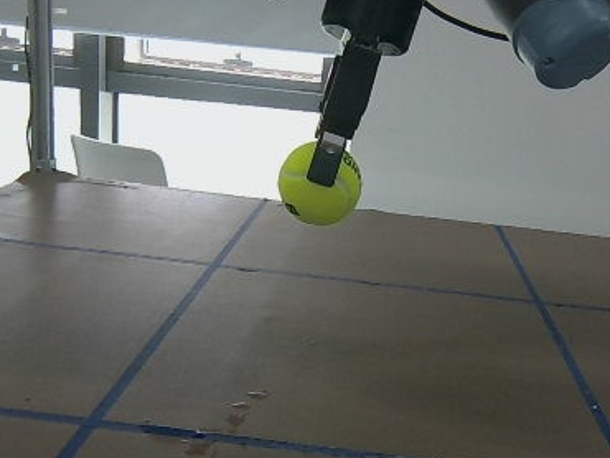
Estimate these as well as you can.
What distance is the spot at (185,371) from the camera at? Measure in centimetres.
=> 65.8 centimetres
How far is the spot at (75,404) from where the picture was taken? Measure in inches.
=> 23.1 inches
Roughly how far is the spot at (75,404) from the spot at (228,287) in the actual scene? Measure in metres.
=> 0.305 metres
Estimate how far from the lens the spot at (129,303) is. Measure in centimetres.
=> 79.4 centimetres
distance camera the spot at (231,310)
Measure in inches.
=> 31.6 inches
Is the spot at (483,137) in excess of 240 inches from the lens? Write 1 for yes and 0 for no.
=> 0
